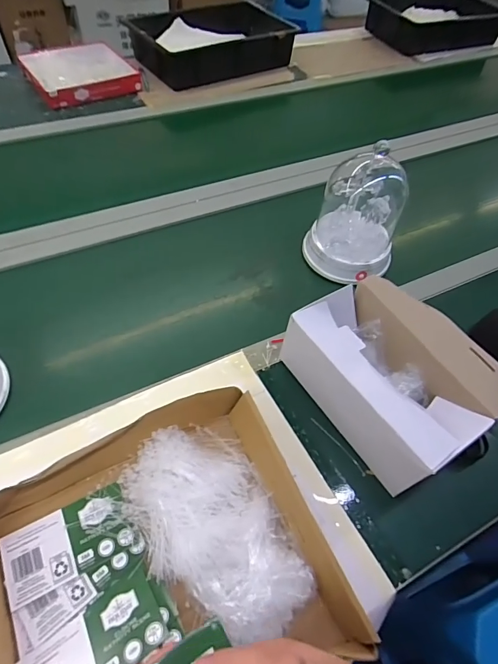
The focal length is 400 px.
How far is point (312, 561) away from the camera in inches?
15.79

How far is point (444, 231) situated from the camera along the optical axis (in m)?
2.00

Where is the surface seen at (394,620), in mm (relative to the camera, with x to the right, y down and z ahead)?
(306, 607, 838)

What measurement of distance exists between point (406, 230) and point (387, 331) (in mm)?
1955

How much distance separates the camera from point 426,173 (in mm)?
2029

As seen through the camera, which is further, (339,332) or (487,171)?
(487,171)

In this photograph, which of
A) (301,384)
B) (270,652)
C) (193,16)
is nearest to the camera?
(270,652)

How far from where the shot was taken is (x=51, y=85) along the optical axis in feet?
3.08

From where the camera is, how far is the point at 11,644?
360 mm

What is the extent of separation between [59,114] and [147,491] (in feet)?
2.94

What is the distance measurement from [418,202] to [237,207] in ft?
5.64

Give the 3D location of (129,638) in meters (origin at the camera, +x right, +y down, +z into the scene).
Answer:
(-0.107, 0.275, 0.358)

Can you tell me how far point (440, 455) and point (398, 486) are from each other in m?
0.07

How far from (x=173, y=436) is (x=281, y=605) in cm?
20.3

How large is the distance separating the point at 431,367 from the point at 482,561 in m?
0.95

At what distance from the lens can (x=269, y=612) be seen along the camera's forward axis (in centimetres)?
37.6

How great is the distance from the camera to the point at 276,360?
0.57 m

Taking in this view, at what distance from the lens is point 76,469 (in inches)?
17.82

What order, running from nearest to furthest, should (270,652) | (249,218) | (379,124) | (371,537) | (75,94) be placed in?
(270,652), (371,537), (249,218), (75,94), (379,124)

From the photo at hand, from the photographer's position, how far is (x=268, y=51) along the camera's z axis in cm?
107.5

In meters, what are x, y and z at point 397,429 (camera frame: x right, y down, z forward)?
(0.158, 0.104, 0.422)

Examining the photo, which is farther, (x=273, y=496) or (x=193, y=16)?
(x=193, y=16)

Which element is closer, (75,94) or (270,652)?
(270,652)
